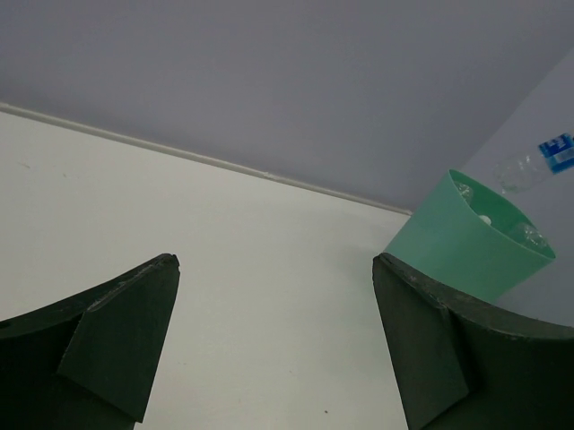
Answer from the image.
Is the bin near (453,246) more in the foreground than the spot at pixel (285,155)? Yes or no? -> Yes
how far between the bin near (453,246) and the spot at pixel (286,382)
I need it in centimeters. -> 35.9 cm
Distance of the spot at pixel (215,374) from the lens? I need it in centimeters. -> 44.5 cm
